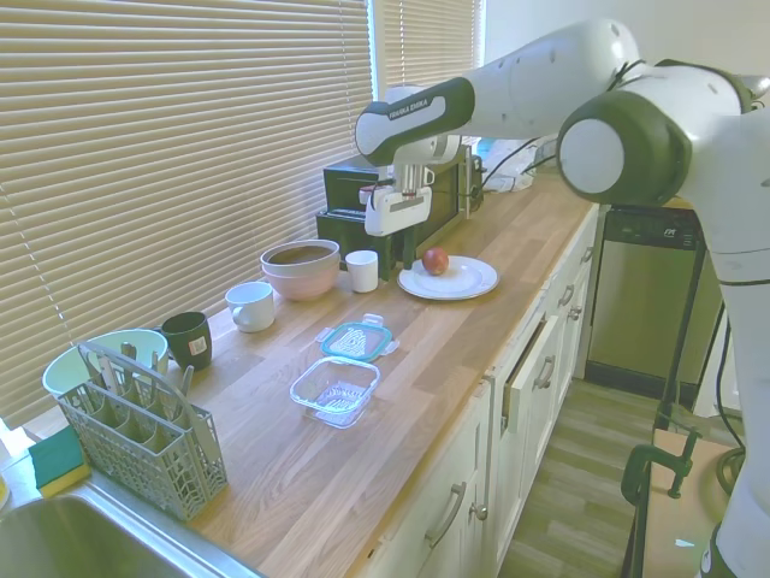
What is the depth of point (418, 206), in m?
0.947
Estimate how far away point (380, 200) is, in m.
0.833
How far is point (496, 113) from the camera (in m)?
0.580
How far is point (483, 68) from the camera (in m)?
0.588
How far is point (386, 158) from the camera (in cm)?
73.5
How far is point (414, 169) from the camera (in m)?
0.861
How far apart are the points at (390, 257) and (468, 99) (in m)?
0.380
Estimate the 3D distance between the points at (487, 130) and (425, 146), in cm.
16.5
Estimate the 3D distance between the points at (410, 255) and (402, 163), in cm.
26.1
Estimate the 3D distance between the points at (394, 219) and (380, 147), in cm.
18.2
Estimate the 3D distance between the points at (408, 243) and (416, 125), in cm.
35.6
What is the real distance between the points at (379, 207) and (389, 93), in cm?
19.9
